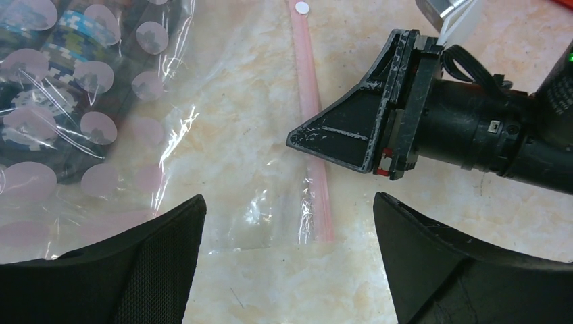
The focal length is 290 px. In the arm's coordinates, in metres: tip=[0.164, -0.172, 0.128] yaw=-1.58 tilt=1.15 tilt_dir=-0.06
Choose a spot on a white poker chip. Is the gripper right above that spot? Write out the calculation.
White poker chip: at (51, 98)
Where the gripper would land: (277, 219)
Gap right in the picture ~ -0.173 m
Gap up in the picture ~ 0.080 m
Picture right, in the arm's axes = (cos(yaw), sin(yaw)) = (cos(-1.58), sin(-1.58)) = (-0.009, -1.000)
Picture up, in the arm's axes = (-sin(yaw), cos(yaw)) = (1.000, -0.009)
Move = gap right * picture right + gap up * picture up = -0.173 * (-0.009, -1.000) + 0.080 * (1.000, -0.009) = (0.082, 0.172) m
Goal = tip + move = (0.164, -0.172) + (0.082, 0.172) = (0.246, 0.000) m
Distance to move = sqrt(0.082**2 + 0.172**2) = 0.191 m
Lined up (within 0.02 m)? 0.191 >= 0.02, so no
